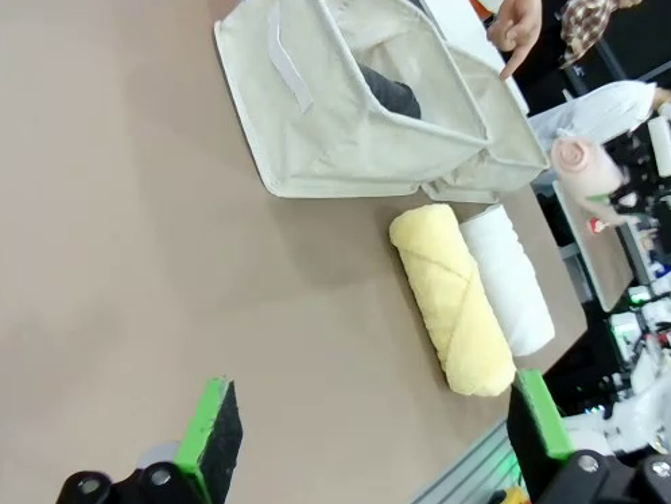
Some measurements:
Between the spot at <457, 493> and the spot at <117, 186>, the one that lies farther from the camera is the spot at <457, 493>.
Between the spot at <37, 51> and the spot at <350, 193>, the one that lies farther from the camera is the spot at <350, 193>.
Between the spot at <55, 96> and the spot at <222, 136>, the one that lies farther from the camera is the spot at <222, 136>.
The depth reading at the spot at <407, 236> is 21.3 inches.
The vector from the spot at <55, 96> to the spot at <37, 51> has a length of 1.9 inches.
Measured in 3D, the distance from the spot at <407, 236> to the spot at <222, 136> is 9.0 inches.
